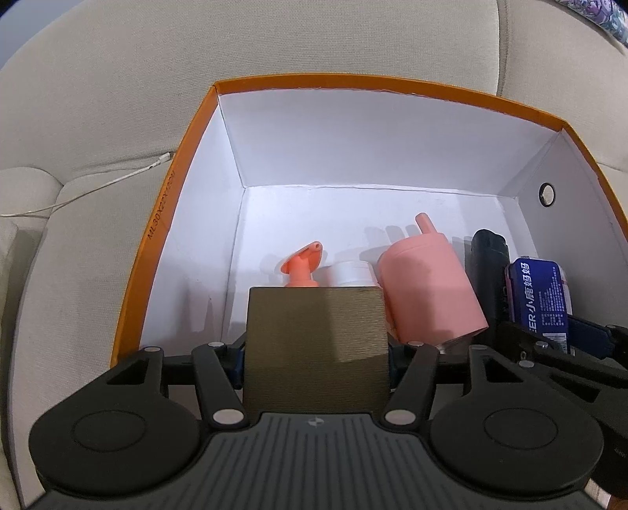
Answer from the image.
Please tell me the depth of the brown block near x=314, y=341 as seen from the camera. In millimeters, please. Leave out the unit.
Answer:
109
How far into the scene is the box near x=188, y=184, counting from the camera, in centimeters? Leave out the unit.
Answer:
14.6
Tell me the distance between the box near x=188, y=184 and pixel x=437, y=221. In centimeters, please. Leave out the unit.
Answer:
20.4
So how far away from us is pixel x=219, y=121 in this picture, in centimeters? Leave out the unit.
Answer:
18.4
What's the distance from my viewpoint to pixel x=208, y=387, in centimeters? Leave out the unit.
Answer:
7.3
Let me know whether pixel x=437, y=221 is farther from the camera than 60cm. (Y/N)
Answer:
N
